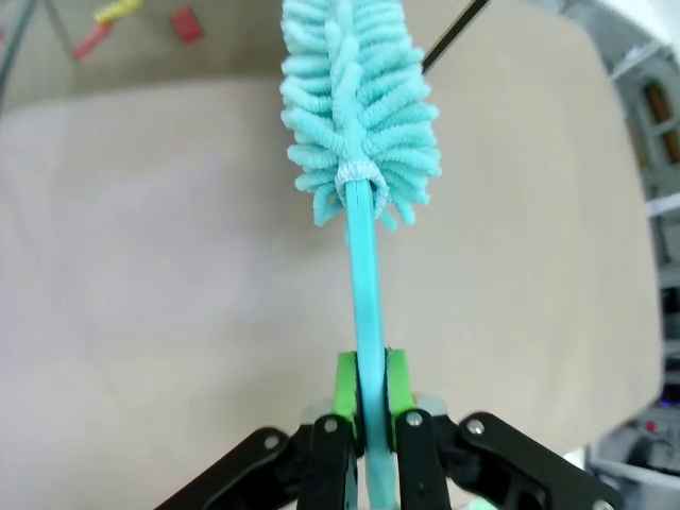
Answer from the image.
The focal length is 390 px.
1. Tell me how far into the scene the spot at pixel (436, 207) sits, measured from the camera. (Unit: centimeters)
That's 33.6 centimeters.
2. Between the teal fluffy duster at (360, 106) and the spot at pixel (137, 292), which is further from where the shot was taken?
The spot at pixel (137, 292) sits farther back.
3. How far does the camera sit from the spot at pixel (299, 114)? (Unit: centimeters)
Depth: 14.0 centimeters.
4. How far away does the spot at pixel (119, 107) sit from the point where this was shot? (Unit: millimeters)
It's 265 millimeters away.
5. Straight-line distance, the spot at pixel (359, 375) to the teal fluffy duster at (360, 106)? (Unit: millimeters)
The distance is about 99 millimeters.
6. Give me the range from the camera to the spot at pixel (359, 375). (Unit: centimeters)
Around 13.0 centimeters.
